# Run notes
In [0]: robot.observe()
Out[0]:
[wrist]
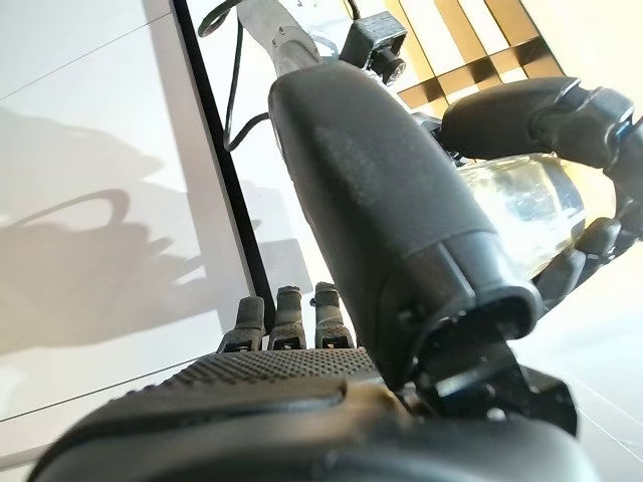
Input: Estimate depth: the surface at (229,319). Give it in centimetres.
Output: 33.4 centimetres
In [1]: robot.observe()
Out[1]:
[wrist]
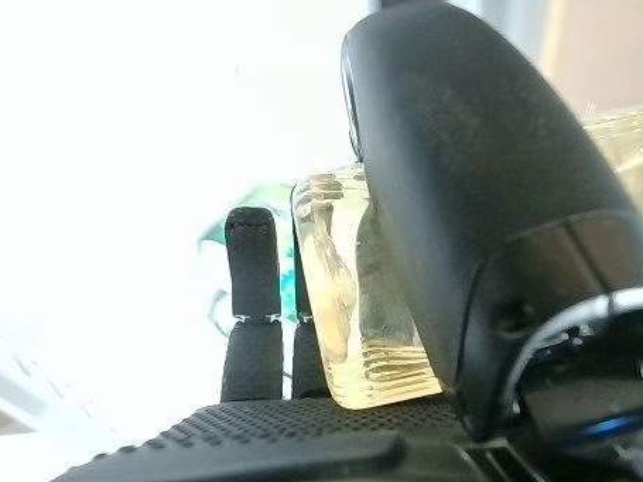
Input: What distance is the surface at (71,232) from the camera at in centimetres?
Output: 30.7 centimetres
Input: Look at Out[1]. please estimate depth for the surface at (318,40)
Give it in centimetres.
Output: 40.9 centimetres
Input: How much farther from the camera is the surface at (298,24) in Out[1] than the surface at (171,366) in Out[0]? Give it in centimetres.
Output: 5.9 centimetres
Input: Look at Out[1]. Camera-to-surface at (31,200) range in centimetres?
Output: 28.1 centimetres
